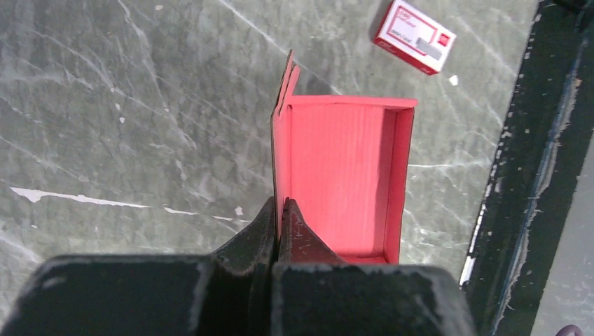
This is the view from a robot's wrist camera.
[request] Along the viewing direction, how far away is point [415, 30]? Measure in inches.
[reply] I'd estimate 10.5 inches.
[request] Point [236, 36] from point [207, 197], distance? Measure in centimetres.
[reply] Close to 14.0 centimetres.
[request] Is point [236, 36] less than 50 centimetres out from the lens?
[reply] yes
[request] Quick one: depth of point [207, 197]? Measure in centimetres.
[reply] Around 26.6 centimetres.
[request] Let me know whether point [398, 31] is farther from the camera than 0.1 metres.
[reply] yes
